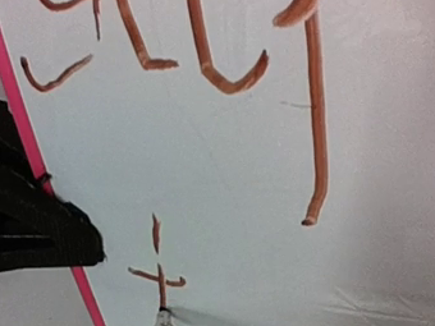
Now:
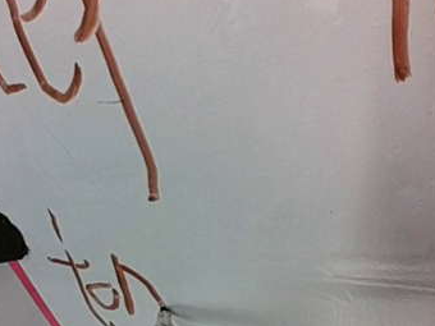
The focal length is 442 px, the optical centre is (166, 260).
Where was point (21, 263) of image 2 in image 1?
[86, 270]
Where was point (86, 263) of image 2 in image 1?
[181, 281]
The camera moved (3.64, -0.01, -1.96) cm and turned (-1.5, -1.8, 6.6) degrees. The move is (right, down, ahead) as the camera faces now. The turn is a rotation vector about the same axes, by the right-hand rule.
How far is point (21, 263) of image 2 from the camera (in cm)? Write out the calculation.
Same point in image 1: (86, 270)
Lens distortion: too large to triangulate
Depth ~ 17.7 cm
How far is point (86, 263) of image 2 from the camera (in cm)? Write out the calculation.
Same point in image 1: (181, 281)
Lens distortion: small
Without the rotation = (181, 281) rotated by (1.5, 1.8, -6.6) degrees = (197, 267)
Disparity in x = 197 - 86 = 111 px
Pixels from centre = 197 - 166 = 31 px
Depth = (focal length * move right - pixels from centre * move ahead) / disparity = (442 * 3.64 - 31 * (-1.96)) / 111 = (1608.88 - (-60.76)) / 111 = 1669.64 / 111 = 15.0 cm
